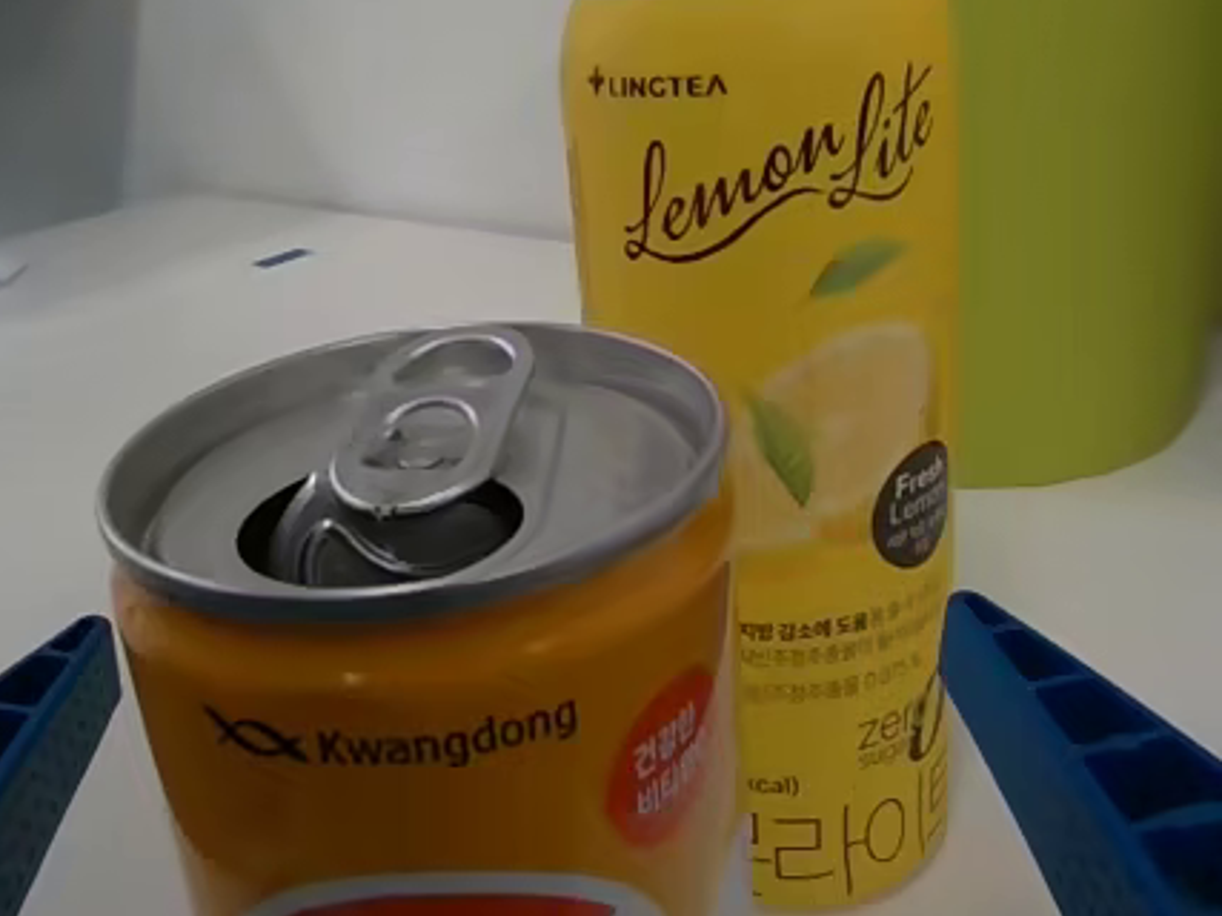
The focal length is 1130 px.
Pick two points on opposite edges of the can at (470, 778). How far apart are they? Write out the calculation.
Actual size ≈ 4.6 cm
Edge pixels: (164, 791), (733, 767)
Apparent size = √((733 − 164)² + (791 − 767)²) = 570 px
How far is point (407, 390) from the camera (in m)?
0.103
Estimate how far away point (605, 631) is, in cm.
7.5
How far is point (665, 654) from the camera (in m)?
0.079
